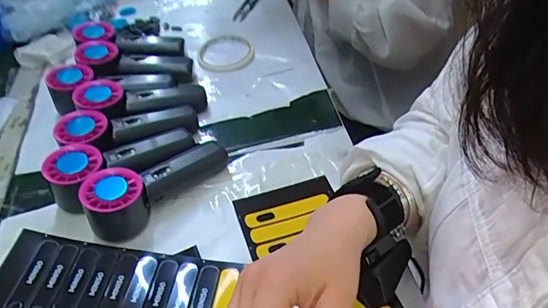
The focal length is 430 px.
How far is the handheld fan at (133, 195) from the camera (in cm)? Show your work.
Edges: (86, 217), (227, 160)
Actual size: about 15.9 cm
Apparent size = sqrt((227 - 86)^2 + (217 - 160)^2) = 152 px
Distance from the camera = focal length * actual size / apparent size = 430 * 15.9 / 152 = 45.0 cm
